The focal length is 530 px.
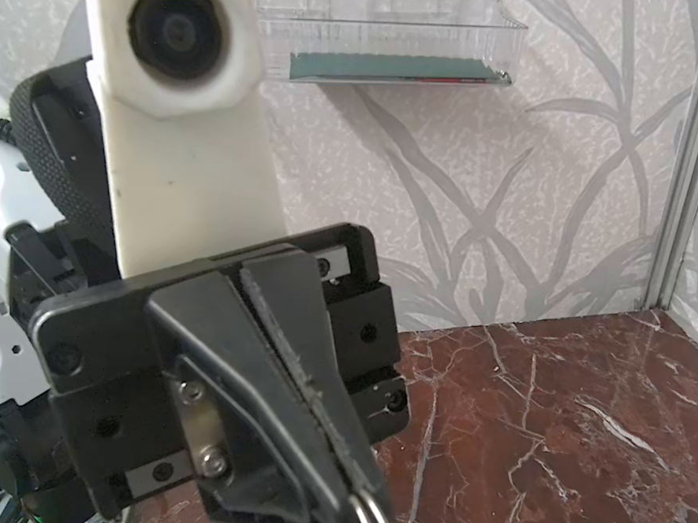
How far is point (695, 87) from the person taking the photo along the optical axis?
0.705m

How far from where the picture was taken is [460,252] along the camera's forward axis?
2.574 feet

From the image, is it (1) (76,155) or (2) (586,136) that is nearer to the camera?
(1) (76,155)

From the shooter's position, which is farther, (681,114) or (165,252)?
(681,114)

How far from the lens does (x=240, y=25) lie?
0.129 metres

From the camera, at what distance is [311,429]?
0.100m

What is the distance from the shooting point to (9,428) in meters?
0.406

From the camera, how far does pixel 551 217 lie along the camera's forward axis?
77.1 cm

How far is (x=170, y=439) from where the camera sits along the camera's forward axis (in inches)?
6.32

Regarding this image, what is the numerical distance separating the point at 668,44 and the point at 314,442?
77.7 centimetres

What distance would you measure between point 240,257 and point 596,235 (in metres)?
0.753

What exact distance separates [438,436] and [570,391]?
0.183m

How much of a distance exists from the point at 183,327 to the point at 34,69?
656 mm

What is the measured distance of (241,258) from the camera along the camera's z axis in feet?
0.501

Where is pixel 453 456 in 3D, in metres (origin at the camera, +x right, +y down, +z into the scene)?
(0.112, 0.196, 0.546)

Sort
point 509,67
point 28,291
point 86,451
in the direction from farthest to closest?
point 509,67
point 28,291
point 86,451

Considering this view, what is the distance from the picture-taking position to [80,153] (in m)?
0.209

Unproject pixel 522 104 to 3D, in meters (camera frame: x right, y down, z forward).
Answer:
(0.230, -0.191, 0.706)

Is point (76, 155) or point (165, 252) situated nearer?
point (165, 252)

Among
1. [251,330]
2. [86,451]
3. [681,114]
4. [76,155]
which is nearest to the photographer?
[251,330]

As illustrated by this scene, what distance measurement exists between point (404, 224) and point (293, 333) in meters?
0.649

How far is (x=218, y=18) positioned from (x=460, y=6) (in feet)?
1.939

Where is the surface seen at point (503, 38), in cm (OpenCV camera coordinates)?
(16.3, -21.5, 56.7)
